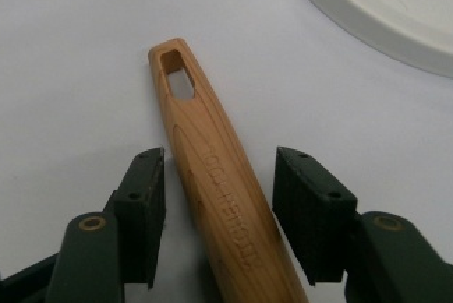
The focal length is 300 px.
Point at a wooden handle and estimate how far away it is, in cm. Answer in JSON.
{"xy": [262, 293], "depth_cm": 7.6}
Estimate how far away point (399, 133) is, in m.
0.123
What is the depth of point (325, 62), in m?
0.130
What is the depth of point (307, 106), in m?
0.123
